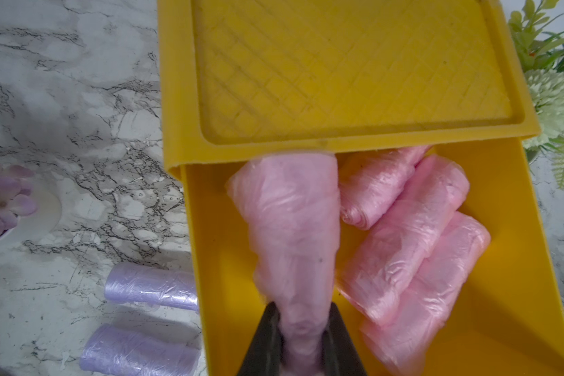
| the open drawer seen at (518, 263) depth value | 14.2 centimeters |
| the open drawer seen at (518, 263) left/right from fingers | right by 13.7 centimeters |
